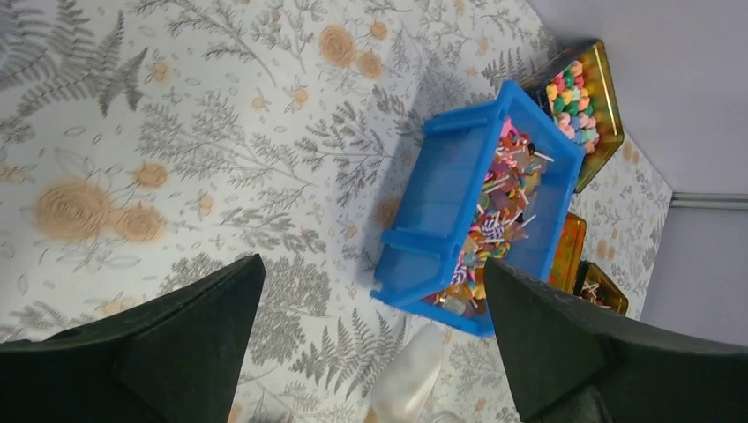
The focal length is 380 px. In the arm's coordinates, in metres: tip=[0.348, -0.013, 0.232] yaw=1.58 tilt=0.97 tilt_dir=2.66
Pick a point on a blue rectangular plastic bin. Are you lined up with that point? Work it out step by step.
Blue rectangular plastic bin: pixel (424, 238)
Where the gripper would land if lowered vertically: (230, 225)
Offset right in the image ≈ 0.157 m
Offset up in the image ≈ -0.014 m
Image right, in the arm's axes = (cos(yaw), sin(yaw)) = (cos(1.58), sin(1.58)) = (-0.009, 1.000)
Image up, in the arm's axes = (-sin(yaw), cos(yaw)) = (-1.000, -0.009)
Move = offset right × image right + offset up × image up = 0.157 × (-0.009, 1.000) + (-0.014) × (-1.000, -0.009) = (0.013, 0.157) m
Target = tip + move = (0.348, -0.013) + (0.013, 0.157) = (0.361, 0.144) m
Distance to move = √(0.013² + 0.157²) = 0.158 m
Lined up (within 0.02 m)? 0.158 ≥ 0.02, so no
